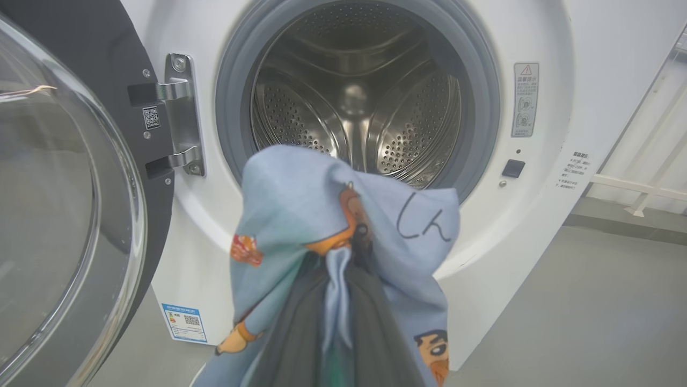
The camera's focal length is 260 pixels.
Which of the spot at pixel (564, 329) and the spot at pixel (132, 356) is at the greater distance from the camera? Answer in JSON. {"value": "spot at pixel (564, 329)"}
How do the spot at pixel (162, 32) and the spot at pixel (572, 177) compare, which is closer to the camera? Answer in JSON. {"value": "spot at pixel (162, 32)"}
Depth to the spot at pixel (172, 89), please. In centimeters, please. Answer in JSON. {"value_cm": 25.5}
Can you tell me whether the spot at pixel (555, 20) or the spot at pixel (598, 301) is closer to the camera? Answer in JSON. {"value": "spot at pixel (555, 20)"}
Estimate the true distance between the spot at pixel (555, 20) and the spot at pixel (572, 177). In centimeters, please. Answer in JSON. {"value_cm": 17.6}
I want to know how far the spot at pixel (598, 301) is from the spot at pixel (132, 356). In centimeters, please. Answer in JSON. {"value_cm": 119.3}
Could you tell me how far apart the spot at pixel (172, 89) and the spot at pixel (162, 32) really are (centimeters)? Answer in JSON. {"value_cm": 5.6}
